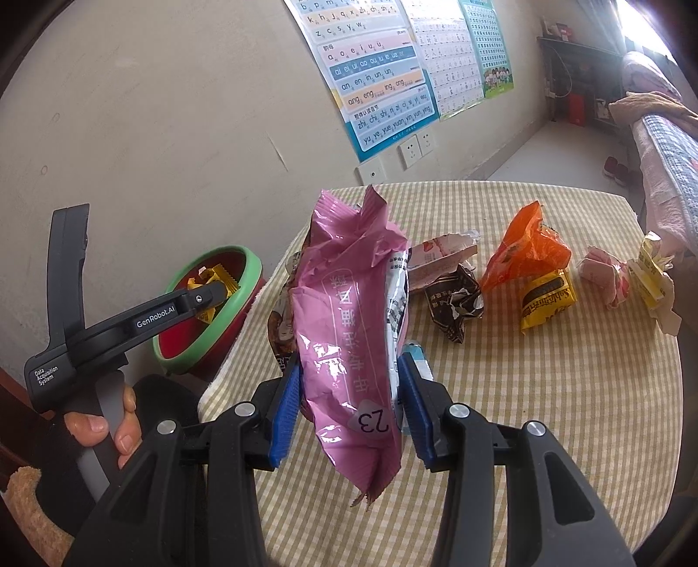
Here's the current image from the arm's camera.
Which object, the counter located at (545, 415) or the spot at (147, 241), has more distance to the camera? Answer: Looks like the spot at (147, 241).
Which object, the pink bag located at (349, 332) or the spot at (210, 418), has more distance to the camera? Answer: Looks like the spot at (210, 418).
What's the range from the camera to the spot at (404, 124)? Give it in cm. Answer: 69.4cm or so.
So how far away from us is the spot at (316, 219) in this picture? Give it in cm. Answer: 13.2cm, roughly.
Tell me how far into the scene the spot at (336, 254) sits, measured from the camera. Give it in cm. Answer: That's 12.7cm.
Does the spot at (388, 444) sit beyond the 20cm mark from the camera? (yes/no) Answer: no
